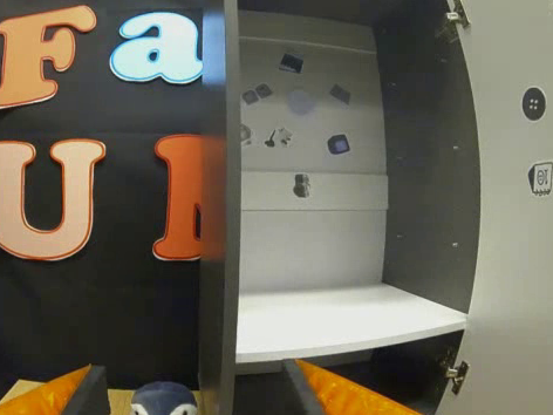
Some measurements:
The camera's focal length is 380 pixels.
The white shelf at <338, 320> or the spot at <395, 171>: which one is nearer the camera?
white shelf at <338, 320>
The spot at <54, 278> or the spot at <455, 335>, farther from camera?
spot at <54, 278>
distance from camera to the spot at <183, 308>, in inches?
31.4
